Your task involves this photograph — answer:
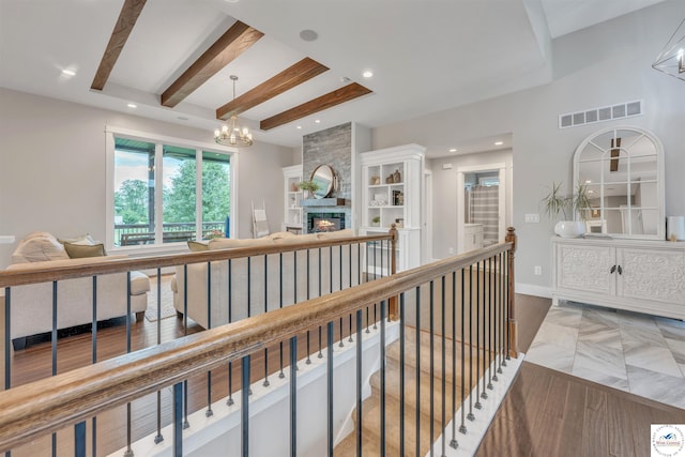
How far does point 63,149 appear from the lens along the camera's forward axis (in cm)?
455

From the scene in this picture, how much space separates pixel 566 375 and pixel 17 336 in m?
4.33

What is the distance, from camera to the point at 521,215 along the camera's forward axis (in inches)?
165

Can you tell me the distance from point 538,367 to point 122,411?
2.83 meters

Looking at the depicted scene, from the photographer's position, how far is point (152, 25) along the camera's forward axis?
10.3 feet

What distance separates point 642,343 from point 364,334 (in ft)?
7.90

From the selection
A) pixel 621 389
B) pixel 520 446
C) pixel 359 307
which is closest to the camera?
pixel 359 307

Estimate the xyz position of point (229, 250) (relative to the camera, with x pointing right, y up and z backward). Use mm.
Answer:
(-707, -141, -1889)

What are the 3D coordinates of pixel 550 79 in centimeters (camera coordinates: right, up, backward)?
(267, 191, -387)

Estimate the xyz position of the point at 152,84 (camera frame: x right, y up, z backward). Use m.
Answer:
(-2.84, 2.16, -4.51)

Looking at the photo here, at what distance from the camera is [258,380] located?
6.69ft

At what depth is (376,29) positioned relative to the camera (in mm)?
2832

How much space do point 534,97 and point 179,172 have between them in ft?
20.0

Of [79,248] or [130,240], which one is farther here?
[130,240]

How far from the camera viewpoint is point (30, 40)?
3008 millimetres

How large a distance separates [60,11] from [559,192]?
18.2 feet

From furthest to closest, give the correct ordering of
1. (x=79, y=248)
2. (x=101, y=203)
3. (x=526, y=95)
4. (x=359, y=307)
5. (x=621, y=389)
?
1. (x=101, y=203)
2. (x=526, y=95)
3. (x=79, y=248)
4. (x=621, y=389)
5. (x=359, y=307)

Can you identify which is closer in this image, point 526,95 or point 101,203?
point 526,95

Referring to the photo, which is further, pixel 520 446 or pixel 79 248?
pixel 79 248

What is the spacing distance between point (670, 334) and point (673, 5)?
134 inches

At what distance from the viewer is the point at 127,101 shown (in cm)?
462

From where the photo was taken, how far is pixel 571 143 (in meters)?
3.80

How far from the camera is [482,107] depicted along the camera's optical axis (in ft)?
14.7
